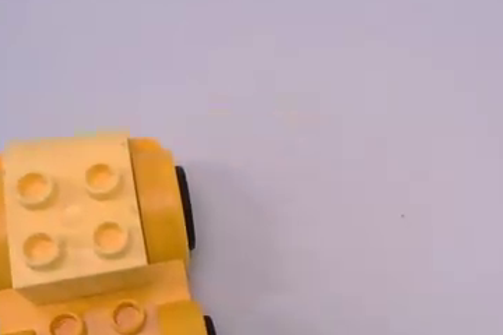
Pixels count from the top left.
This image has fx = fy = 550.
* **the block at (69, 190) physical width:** 0.03 m
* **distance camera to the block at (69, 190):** 0.14 m
